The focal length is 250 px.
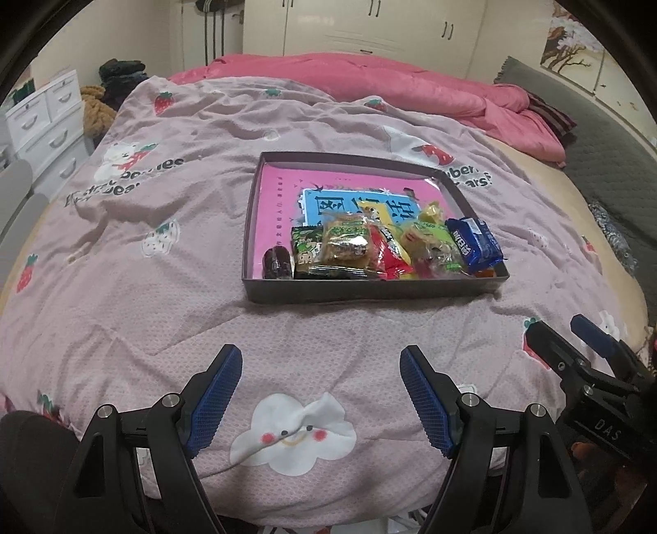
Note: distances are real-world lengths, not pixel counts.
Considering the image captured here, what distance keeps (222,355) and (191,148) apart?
1.256 ft

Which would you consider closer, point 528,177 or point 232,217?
point 232,217

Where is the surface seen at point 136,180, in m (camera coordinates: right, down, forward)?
(-0.278, -0.149, 0.278)

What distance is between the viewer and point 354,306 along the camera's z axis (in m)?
0.235

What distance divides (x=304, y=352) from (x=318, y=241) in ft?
0.346

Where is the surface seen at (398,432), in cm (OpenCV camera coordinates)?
(6.3, 12.5, 17.7)

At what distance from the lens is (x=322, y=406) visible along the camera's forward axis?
0.182 metres

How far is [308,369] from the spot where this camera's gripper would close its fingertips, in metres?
0.078

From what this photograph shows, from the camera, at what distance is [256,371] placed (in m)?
0.188

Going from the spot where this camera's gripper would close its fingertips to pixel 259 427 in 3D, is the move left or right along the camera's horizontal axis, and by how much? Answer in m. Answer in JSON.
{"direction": "left", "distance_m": 0.048}

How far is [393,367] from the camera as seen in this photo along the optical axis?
0.208m

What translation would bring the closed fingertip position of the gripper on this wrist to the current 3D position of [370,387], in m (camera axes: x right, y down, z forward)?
(0.039, 0.053, 0.065)

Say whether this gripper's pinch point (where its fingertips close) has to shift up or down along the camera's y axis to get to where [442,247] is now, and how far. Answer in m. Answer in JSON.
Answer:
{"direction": "up", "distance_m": 0.072}

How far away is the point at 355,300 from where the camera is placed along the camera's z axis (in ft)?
0.781

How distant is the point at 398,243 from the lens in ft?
0.830

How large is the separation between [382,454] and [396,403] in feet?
0.152

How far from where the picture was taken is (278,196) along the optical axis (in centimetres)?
31.1

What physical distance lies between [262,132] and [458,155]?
0.424 meters

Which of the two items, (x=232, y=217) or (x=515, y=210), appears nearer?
(x=232, y=217)

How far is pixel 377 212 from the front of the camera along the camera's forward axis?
0.913 ft

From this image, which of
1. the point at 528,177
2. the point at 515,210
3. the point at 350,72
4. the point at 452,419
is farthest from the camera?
the point at 350,72

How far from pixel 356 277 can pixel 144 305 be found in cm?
20.2

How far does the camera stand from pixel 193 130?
14.39 inches

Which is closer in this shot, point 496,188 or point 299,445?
point 299,445

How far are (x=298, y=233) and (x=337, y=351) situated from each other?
4.83 inches

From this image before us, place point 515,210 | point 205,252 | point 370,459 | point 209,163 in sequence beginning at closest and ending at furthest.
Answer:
point 370,459, point 205,252, point 209,163, point 515,210

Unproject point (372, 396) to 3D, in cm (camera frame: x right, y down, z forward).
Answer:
(4.0, 9.5, 19.2)
